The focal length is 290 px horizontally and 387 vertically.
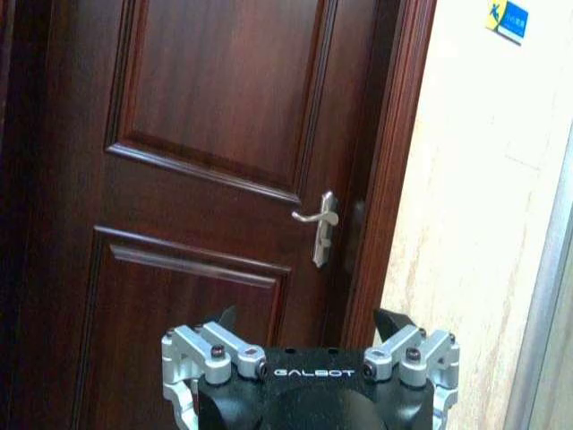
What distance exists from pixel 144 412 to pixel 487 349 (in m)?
0.906

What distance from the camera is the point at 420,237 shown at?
2.363 feet

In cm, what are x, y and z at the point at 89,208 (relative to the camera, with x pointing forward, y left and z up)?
(61.9, 43.2, 1.4)

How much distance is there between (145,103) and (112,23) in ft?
0.424

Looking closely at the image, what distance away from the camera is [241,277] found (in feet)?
2.351

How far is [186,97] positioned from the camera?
25.51 inches

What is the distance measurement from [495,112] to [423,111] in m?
0.216

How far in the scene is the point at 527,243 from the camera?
80.5 cm

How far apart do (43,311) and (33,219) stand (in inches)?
5.82

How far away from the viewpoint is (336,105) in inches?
28.87

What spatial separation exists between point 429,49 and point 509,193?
1.211ft

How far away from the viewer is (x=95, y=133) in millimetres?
609

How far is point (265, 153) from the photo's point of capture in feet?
2.310

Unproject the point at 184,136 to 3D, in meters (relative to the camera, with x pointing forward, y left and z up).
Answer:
(0.655, 0.241, 0.136)

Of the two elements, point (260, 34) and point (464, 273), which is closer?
point (260, 34)

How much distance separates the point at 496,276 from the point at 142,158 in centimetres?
92.0

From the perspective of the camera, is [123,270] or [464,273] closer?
[123,270]

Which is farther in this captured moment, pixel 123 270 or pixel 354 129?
pixel 354 129

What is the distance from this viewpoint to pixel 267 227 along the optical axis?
72.2 centimetres

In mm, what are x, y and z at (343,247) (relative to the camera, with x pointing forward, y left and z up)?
(741, -131, -58)

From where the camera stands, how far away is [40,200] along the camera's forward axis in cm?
59.3
